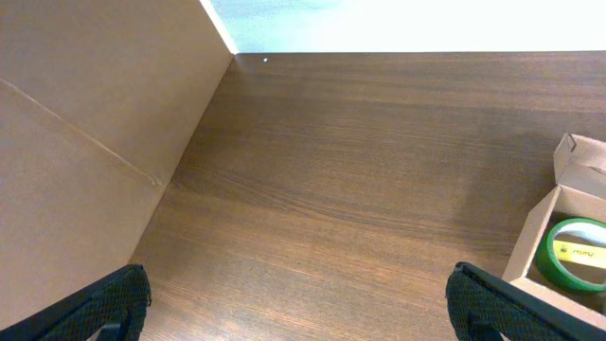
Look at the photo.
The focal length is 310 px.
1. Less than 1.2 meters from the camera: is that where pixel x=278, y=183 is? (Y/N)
Y
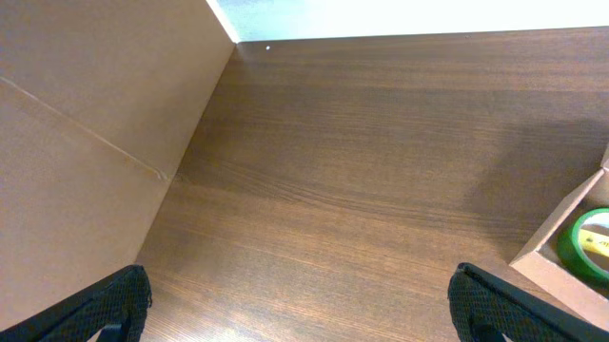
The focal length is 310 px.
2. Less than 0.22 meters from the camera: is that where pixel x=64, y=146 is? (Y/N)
N
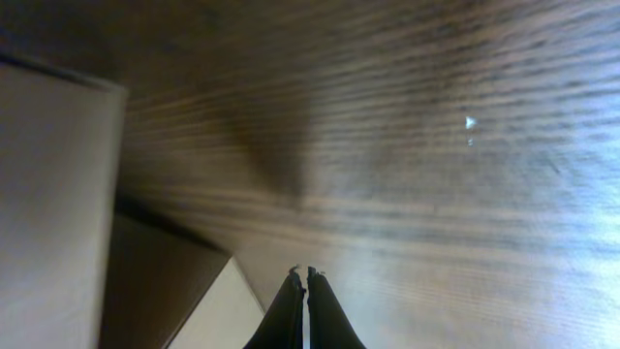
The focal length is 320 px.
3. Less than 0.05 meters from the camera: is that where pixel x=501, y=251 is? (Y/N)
N
